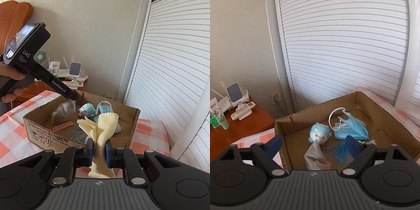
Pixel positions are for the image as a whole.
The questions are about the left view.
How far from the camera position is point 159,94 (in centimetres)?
60.9

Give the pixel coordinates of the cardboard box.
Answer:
(60, 131)

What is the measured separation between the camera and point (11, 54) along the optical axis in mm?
161

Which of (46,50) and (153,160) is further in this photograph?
(46,50)

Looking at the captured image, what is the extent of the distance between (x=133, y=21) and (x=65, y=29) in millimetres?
514

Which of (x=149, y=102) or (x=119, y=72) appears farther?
(x=119, y=72)

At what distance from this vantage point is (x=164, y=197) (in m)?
0.042

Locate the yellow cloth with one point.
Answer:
[103,127]

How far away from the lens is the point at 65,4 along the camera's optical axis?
2.481ft

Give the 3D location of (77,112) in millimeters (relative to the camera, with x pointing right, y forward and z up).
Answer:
(-96, 465, -25)

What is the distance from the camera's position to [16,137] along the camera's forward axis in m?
0.316

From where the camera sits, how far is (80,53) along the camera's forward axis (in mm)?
961

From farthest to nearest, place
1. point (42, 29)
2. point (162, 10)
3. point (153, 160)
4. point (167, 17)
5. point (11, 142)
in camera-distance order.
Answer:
point (162, 10)
point (167, 17)
point (11, 142)
point (42, 29)
point (153, 160)

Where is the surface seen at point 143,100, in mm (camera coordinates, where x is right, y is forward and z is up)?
(231, 790, 30)

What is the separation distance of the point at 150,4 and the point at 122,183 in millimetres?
1106

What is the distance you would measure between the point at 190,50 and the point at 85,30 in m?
0.753

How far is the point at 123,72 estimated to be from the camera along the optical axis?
1063 mm

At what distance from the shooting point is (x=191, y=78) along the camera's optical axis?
15.62 inches

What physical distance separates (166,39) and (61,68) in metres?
0.768
